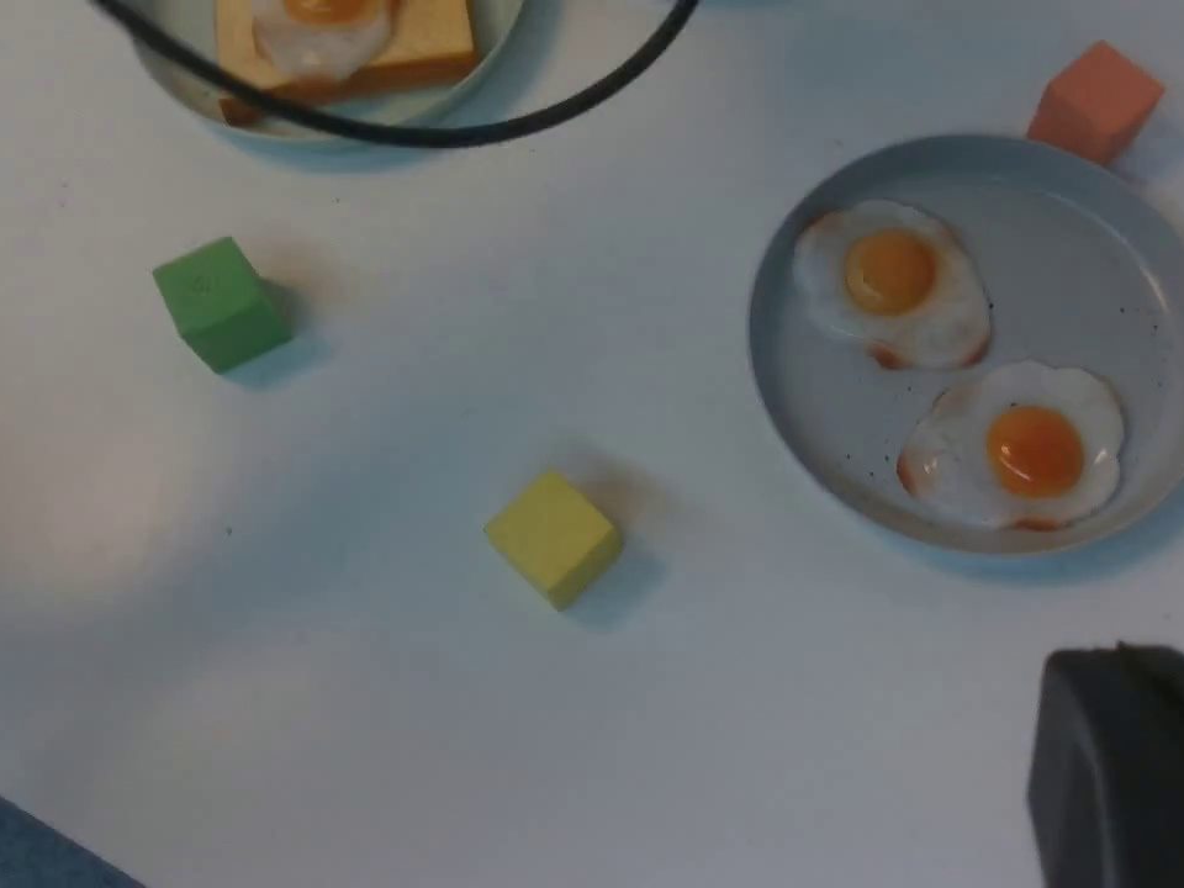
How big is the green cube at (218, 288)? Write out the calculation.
Actual size ≈ 5.0 cm
Edges: (197, 248), (255, 359)
Size in pixels = √((255 - 197)² + (359 - 248)²) = 125 px
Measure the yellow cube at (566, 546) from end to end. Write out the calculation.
Actual size ≈ 4.4 cm
Edges: (516, 496), (598, 578)
Size in pixels = √((598 - 516)² + (578 - 496)²) = 116 px
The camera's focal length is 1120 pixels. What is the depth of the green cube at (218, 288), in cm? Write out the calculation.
Depth = focal length · actual size / size in pixels = 1120 · 5.0 / 125 = 44.8 cm
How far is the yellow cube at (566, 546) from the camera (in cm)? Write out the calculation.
Depth = focal length · actual size / size in pixels = 1120 · 4.4 / 116 = 42.5 cm
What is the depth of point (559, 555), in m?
0.403
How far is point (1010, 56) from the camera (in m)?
0.519
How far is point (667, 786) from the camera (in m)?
0.407
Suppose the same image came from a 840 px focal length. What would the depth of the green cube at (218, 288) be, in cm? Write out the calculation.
Depth = focal length · actual size / size in pixels = 840 · 5.0 / 125 = 33.6 cm
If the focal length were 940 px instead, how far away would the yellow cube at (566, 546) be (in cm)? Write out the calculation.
Depth = focal length · actual size / size in pixels = 940 · 4.4 / 116 = 35.7 cm
